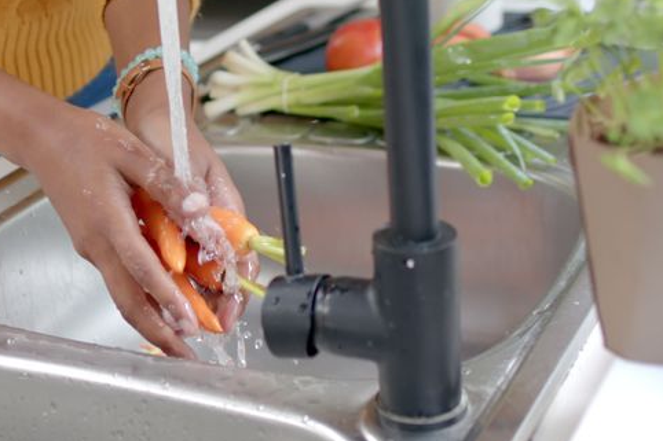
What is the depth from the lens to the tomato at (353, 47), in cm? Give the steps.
Opposite edges: (325, 47), (382, 47)
Real size across the view ≈ 6.1 cm
Apparent size = 382 − 325 = 57 px
Focal length ≈ 1290 px
Depth = focal length × real size / apparent size = 1290 × 6.1 / 57 = 138.1 cm
